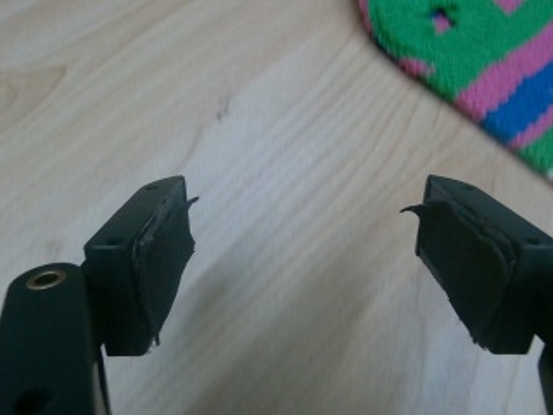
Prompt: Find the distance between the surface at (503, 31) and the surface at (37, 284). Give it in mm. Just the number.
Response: 201

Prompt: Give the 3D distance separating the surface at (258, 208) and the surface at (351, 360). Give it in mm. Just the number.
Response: 58

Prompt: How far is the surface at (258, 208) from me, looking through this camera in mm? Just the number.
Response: 132

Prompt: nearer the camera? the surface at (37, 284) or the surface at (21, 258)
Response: surface at (37, 284)

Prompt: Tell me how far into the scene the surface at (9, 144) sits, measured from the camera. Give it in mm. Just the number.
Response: 137

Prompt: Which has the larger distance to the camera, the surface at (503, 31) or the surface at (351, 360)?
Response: surface at (503, 31)

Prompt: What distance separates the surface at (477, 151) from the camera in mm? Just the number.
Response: 148

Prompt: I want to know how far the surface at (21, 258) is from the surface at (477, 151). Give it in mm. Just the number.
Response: 168

